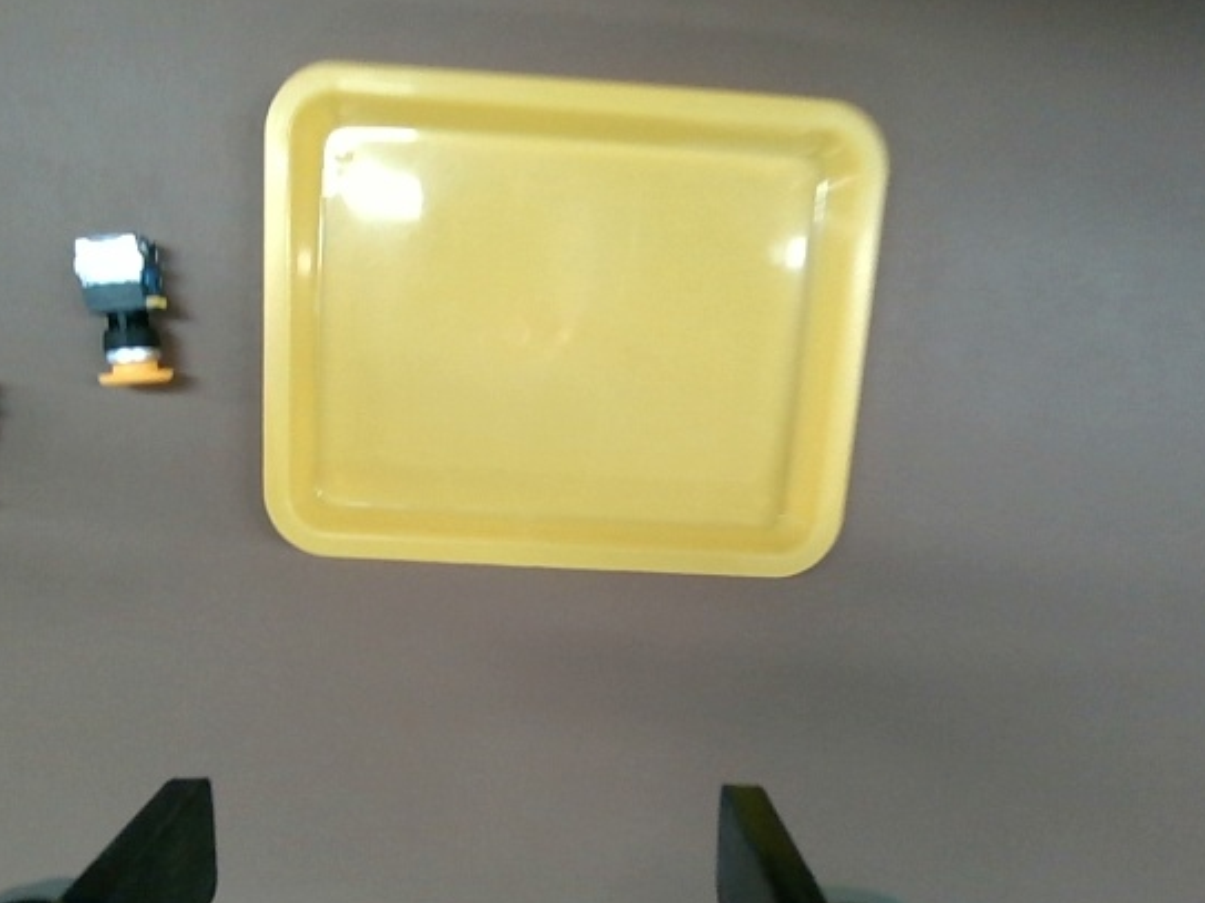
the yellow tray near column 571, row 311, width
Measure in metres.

0.339m

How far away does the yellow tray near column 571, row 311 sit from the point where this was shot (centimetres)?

49.8cm

